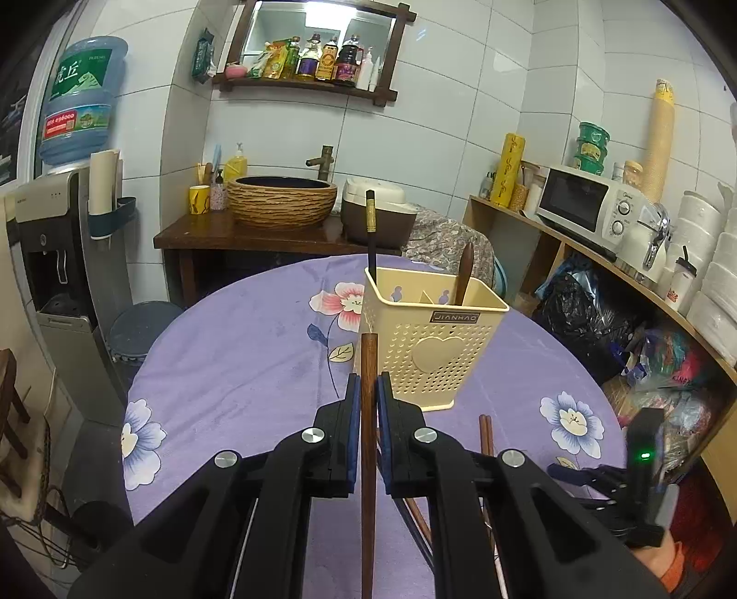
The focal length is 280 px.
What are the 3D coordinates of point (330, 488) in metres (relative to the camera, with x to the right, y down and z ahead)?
(-0.011, 0.048, 0.065)

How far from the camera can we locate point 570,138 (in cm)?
83.1

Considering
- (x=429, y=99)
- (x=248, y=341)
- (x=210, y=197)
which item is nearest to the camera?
(x=248, y=341)

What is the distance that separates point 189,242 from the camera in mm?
696

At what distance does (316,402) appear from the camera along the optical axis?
31.1cm

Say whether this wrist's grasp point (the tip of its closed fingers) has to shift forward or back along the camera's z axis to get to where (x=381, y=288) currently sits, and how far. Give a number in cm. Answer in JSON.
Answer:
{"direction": "forward", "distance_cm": 16.4}

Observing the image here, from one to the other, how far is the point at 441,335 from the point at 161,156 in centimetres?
91.3

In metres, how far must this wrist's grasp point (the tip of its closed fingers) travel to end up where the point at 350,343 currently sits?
0.289

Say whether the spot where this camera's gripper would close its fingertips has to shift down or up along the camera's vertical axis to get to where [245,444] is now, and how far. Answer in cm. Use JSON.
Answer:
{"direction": "down", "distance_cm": 10.0}

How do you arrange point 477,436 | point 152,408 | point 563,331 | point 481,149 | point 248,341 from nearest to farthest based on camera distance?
point 152,408 → point 477,436 → point 248,341 → point 563,331 → point 481,149

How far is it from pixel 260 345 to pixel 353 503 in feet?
0.801

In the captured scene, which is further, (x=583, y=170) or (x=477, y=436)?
(x=583, y=170)

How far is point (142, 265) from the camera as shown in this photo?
2.411 ft

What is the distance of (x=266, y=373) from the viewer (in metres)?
0.330

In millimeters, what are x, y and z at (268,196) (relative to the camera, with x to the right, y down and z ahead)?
(-288, -324, 725)

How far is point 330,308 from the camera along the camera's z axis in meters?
0.484

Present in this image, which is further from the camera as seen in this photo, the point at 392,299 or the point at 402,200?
the point at 402,200

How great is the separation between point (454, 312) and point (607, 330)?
29.26 inches

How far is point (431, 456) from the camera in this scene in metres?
0.069

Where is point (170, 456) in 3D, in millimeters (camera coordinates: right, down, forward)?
(-196, 144, 198)

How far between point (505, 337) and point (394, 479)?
521 millimetres

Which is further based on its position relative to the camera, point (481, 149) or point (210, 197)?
point (481, 149)

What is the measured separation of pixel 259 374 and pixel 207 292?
77.8 cm

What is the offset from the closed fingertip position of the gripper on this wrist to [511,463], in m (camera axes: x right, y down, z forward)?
(0.038, 0.006, -0.070)

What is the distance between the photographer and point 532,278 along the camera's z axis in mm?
1138

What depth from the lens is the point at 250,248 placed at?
2.483 feet

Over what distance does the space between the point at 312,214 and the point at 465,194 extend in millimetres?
867
